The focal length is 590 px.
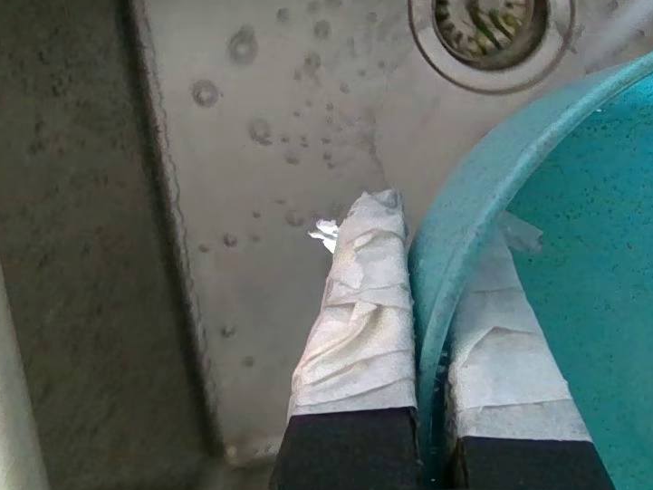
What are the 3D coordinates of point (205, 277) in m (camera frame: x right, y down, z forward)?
(-0.079, 0.021, 0.394)

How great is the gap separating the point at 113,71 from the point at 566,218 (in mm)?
274

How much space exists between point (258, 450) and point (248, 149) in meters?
0.198

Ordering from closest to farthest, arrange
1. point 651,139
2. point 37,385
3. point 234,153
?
point 651,139 < point 37,385 < point 234,153

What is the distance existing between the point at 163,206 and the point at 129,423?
0.160 m

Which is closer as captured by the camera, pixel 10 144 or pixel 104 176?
pixel 10 144

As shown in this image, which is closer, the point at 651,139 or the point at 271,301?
the point at 651,139

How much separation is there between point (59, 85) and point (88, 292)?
8.9 centimetres

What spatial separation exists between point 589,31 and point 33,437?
1.321 ft

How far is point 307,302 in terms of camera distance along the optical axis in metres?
0.397

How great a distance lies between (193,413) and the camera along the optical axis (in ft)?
1.180

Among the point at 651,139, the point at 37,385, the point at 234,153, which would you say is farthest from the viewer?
the point at 234,153

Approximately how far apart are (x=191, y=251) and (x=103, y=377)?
0.161 m

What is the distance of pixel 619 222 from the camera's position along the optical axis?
13.9 centimetres

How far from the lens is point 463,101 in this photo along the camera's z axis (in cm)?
39.7

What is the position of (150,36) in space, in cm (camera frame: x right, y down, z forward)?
(-11.2, -13.4, 38.3)

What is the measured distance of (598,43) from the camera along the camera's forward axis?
39.6 centimetres

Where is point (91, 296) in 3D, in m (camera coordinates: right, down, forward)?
(-0.095, 0.021, 0.245)

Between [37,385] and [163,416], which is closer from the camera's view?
[37,385]

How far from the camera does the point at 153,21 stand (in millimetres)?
382

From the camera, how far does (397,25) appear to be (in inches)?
15.39

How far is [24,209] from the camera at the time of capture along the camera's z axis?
20.0cm

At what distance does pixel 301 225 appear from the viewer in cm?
39.5
